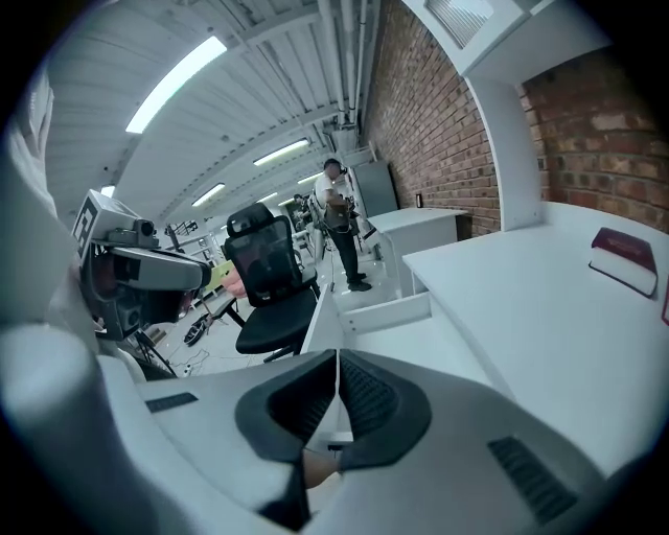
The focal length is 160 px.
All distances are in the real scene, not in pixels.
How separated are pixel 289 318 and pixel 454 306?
86.8 cm

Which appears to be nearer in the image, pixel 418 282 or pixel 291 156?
pixel 418 282

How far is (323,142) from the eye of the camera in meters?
3.379

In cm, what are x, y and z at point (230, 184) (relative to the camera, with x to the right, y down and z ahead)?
(-290.8, -238.0, 352.6)

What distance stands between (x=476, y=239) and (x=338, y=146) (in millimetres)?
4213

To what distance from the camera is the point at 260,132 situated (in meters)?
2.229

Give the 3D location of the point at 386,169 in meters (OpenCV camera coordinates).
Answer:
(0.740, -1.511, 2.057)

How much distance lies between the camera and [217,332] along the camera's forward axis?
183.9cm

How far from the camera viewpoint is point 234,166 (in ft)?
9.417

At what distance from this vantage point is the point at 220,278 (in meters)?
3.197

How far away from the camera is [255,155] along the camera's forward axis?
111.72 inches

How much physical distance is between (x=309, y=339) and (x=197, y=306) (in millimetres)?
4480

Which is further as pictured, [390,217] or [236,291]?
[236,291]

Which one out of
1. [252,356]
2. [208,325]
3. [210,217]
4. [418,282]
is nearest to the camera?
[418,282]

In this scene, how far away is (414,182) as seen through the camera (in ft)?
4.994

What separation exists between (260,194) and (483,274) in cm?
489.4

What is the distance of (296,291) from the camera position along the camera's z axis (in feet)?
3.876

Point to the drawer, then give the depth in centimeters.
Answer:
[382,312], 46.6 centimeters
